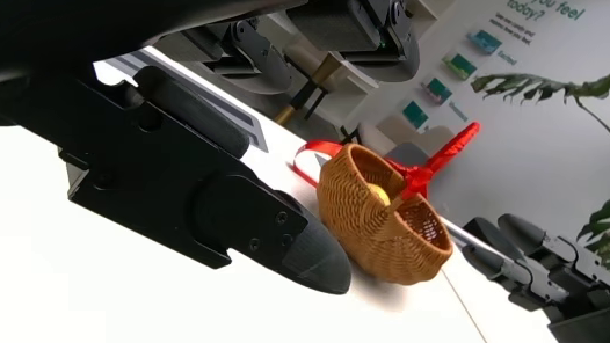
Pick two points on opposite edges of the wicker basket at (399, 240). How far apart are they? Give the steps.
True size ≈ 17.3 cm
Opposite edges: (323, 166), (436, 273)
Apparent size = sqrt((436 - 323)^2 + (273 - 166)^2) = 156 px
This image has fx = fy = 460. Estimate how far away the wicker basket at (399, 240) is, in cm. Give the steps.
Distance = focal length * true size / apparent size = 460 * 17.3 / 156 = 51.0 cm
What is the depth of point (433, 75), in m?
3.756
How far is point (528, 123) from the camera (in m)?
2.975
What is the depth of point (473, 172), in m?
3.093
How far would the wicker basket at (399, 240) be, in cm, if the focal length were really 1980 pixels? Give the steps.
Distance = focal length * true size / apparent size = 1980 * 17.3 / 156 = 219.6 cm
